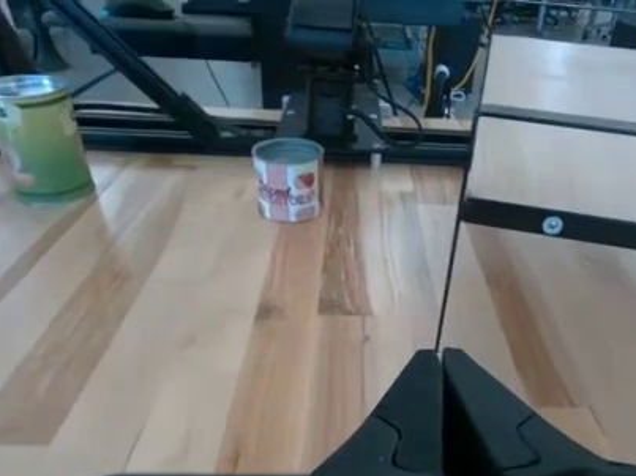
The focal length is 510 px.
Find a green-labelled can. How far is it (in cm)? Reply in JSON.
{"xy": [24, 100], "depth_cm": 42.1}
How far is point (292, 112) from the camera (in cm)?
64.4
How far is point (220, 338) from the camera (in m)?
0.34
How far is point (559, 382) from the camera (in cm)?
32.6
